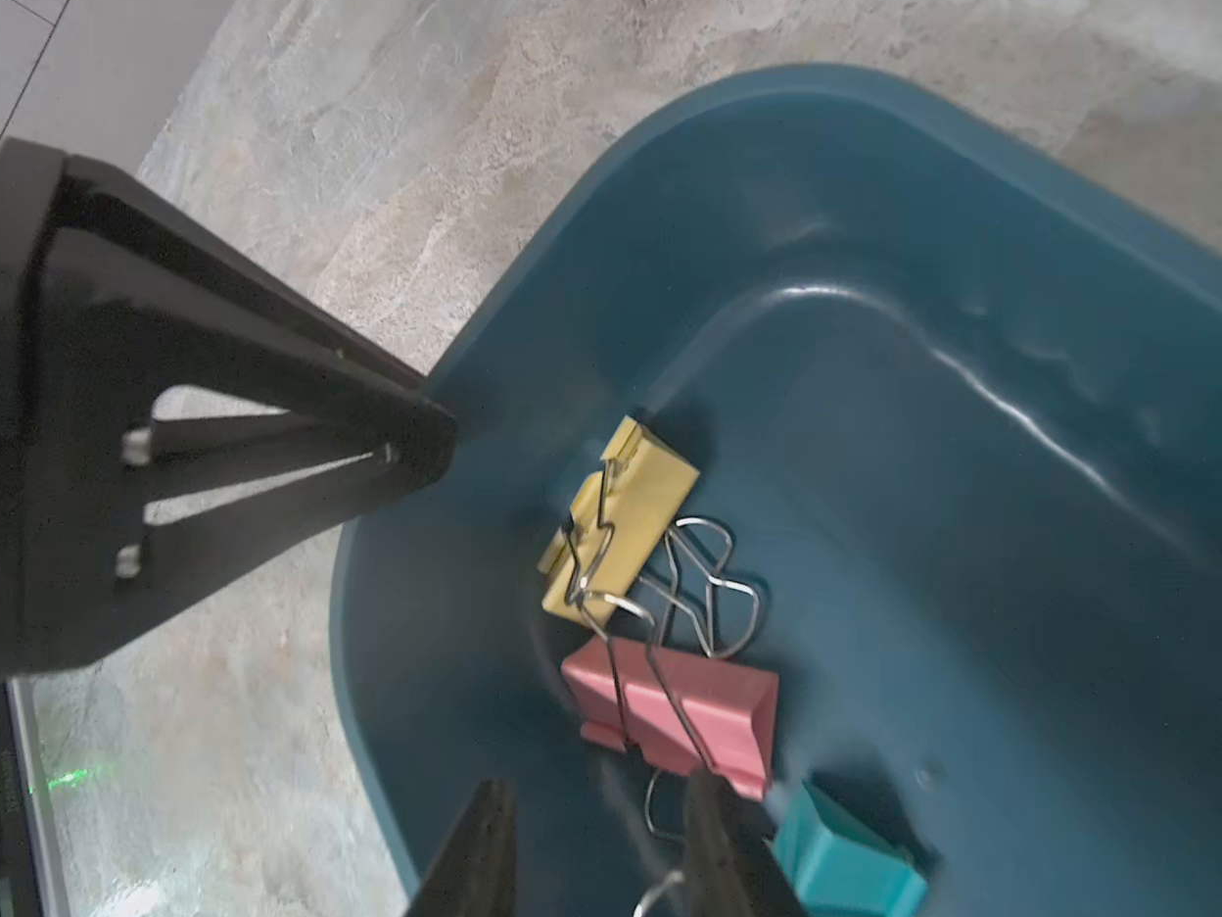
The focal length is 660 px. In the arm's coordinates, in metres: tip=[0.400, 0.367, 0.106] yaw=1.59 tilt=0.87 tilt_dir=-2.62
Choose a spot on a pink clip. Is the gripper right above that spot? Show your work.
Pink clip: at (728, 697)
Spot straight below the gripper: (740, 743)
Offset right in the image ~ -0.002 m
Offset up in the image ~ 0.009 m
Image right, in the arm's axes = (cos(yaw), sin(yaw)) = (cos(1.59), sin(1.59)) = (-0.019, 1.000)
Image up, in the arm's axes = (-sin(yaw), cos(yaw)) = (-1.000, -0.019)
Move = offset right * image right + offset up * image up = -0.002 * (-0.019, 1.000) + 0.009 * (-1.000, -0.019) = (-0.009, -0.002) m
Target = tip + move = (0.400, 0.367) + (-0.009, -0.002) = (0.391, 0.365) m
Distance to move = sqrt((-0.009)**2 + (-0.002)**2) = 0.009 m
Lined up (within 0.02 m)? 0.009 < 0.02, so yes
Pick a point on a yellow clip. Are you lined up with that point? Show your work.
Yellow clip: at (650, 476)
Spot straight below the gripper: (740, 743)
Offset right in the image ~ -0.021 m
Offset up in the image ~ 0.057 m
Image right, in the arm's axes = (cos(yaw), sin(yaw)) = (cos(1.59), sin(1.59)) = (-0.019, 1.000)
Image up, in the arm's axes = (-sin(yaw), cos(yaw)) = (-1.000, -0.019)
Move = offset right * image right + offset up * image up = -0.021 * (-0.019, 1.000) + 0.057 * (-1.000, -0.019) = (-0.057, -0.022) m
Target = tip + move = (0.400, 0.367) + (-0.057, -0.022) = (0.343, 0.345) m
Distance to move = sqrt((-0.057)**2 + (-0.022)**2) = 0.061 m
Lined up (within 0.02 m)? 0.061 >= 0.02, so no
